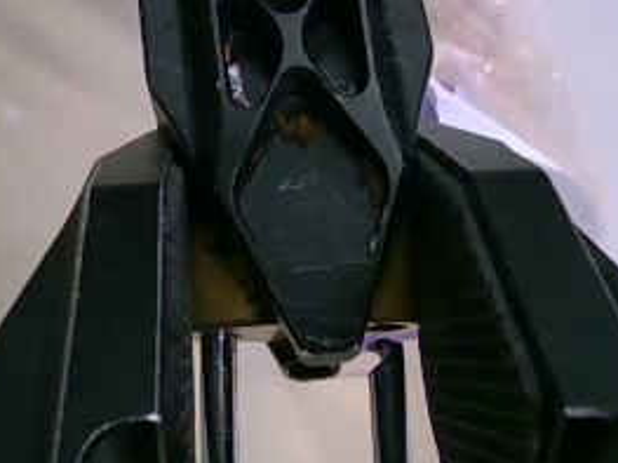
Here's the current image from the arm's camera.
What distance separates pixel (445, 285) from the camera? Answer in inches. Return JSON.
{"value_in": 3.1}
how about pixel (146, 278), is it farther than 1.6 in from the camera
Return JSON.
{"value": true}
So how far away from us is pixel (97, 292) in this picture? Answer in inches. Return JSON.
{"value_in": 2.7}
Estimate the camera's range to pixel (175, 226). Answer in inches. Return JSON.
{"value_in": 3.0}
